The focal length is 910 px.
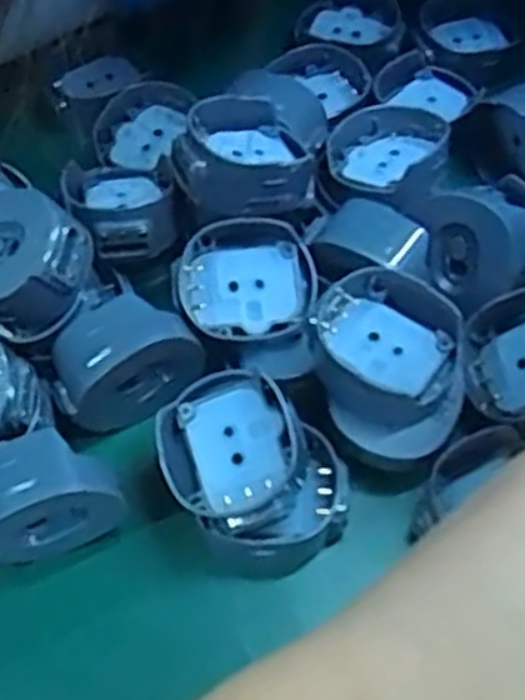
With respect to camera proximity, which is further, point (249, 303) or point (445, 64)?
point (445, 64)

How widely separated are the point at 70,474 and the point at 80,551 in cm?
2.5

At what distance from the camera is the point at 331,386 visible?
6.99 inches

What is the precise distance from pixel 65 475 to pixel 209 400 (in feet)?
0.097

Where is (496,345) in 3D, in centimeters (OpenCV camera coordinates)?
(4.8, -0.1, 18.6)

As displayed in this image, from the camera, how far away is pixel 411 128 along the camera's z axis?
207 millimetres

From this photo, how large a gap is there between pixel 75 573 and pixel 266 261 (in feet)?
0.236

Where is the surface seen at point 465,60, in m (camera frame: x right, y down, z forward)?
(0.053, -0.075, 0.230)

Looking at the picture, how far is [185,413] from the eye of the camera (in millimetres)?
172

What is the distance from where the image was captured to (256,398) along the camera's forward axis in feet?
0.558

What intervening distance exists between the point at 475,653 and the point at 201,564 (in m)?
0.108

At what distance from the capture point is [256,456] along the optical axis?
0.545 feet

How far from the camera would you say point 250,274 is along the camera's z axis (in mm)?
185

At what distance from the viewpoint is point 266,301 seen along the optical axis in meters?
0.184

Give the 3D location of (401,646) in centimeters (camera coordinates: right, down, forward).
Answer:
(1.1, 2.4, 7.7)

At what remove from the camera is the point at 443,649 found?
0.248 feet

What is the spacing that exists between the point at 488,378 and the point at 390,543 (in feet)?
0.126

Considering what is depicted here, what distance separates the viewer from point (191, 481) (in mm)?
169

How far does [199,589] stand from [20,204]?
3.24 inches
